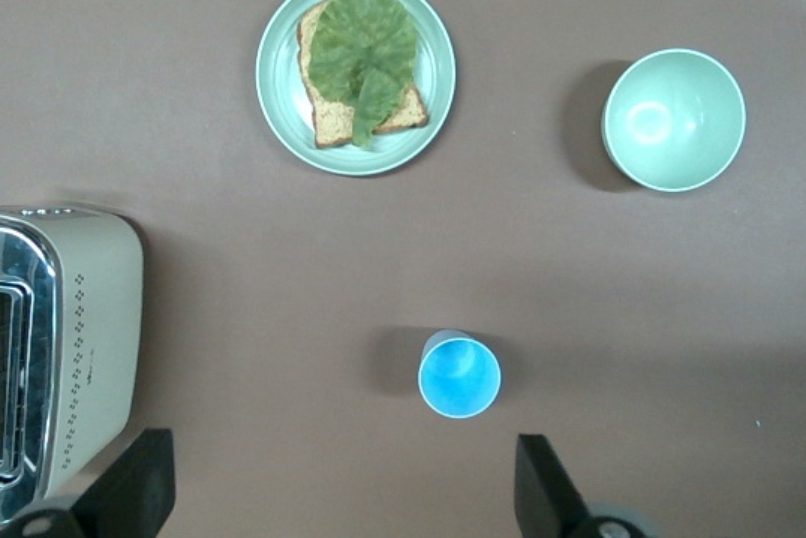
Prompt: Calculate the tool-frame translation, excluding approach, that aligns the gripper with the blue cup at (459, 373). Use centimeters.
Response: right: 9 centimeters, down: 11 centimeters

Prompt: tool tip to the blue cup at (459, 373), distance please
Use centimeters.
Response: 45 centimeters

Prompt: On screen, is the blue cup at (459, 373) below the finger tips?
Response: no

